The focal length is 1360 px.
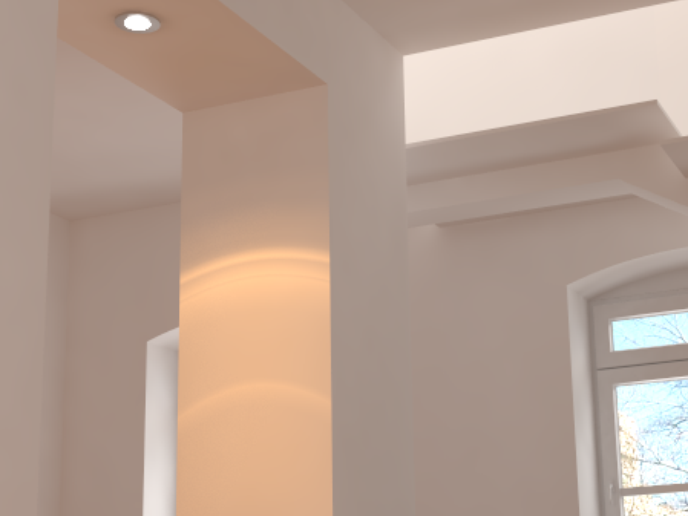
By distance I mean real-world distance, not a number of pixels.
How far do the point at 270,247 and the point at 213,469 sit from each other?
830mm

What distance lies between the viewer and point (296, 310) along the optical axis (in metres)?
4.94

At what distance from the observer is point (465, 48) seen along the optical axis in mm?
7115

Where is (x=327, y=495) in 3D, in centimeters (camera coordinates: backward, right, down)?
(-470, -6, 82)

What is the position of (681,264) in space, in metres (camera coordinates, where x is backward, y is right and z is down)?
(-6.57, 1.66, 0.03)

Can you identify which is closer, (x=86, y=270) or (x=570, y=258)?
(x=570, y=258)

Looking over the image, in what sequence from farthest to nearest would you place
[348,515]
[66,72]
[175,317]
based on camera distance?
1. [175,317]
2. [66,72]
3. [348,515]

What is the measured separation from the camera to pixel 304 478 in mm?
4760

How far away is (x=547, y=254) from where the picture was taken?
6620 millimetres

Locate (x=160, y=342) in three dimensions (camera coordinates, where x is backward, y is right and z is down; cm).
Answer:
(-764, -100, 47)

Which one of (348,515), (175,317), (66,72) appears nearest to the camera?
(348,515)

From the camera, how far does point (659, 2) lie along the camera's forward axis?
17.5 ft

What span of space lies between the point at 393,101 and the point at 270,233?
0.94m

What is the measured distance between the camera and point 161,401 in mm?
7617

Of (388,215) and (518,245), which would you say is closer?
(388,215)

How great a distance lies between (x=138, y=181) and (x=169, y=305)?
0.71 metres

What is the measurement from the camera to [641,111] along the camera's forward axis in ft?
17.8

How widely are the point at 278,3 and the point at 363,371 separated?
4.47ft

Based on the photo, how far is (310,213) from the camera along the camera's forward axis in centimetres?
501

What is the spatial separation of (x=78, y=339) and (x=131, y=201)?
832 mm

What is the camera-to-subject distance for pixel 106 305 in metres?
7.76

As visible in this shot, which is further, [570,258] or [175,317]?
[175,317]

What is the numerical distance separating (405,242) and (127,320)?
2576 mm
